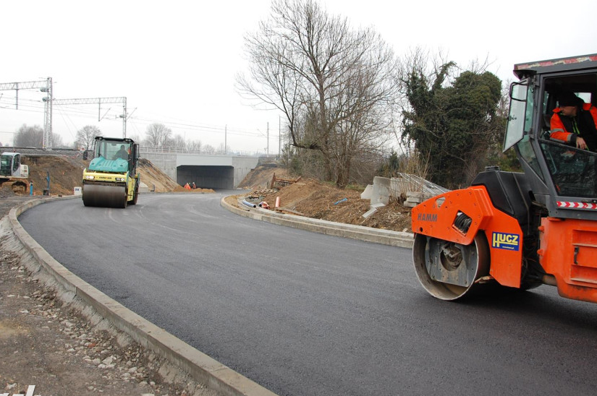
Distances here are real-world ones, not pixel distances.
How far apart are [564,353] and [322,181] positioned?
23.9 m

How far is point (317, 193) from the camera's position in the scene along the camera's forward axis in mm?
20193

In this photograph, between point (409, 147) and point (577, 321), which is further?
point (409, 147)

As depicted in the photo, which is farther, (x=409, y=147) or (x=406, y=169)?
(x=409, y=147)

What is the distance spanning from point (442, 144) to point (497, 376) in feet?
80.5

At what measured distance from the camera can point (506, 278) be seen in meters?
5.43

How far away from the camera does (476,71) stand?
27.7m

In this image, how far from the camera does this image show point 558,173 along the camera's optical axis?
500 centimetres

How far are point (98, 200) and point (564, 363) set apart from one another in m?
18.7

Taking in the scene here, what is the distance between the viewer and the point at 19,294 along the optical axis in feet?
21.3

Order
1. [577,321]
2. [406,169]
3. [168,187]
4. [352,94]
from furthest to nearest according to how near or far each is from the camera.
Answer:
[168,187] → [352,94] → [406,169] → [577,321]

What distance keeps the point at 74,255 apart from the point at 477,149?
2260 cm

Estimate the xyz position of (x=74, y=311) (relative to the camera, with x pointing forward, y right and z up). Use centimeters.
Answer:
(564, -245, -125)

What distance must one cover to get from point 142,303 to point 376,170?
77.3ft

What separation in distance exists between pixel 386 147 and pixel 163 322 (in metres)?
24.1

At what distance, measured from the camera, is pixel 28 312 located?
5719mm

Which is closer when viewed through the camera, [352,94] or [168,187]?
[352,94]

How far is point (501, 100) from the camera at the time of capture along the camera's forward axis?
2764 centimetres

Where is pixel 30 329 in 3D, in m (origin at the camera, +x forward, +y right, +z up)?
(5.13, -2.67, -1.31)

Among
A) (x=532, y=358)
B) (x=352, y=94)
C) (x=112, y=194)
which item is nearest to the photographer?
(x=532, y=358)

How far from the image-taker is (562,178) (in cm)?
496

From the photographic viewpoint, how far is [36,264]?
7.93 m

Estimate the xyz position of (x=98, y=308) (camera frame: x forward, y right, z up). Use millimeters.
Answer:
(5392, -2089, -1161)
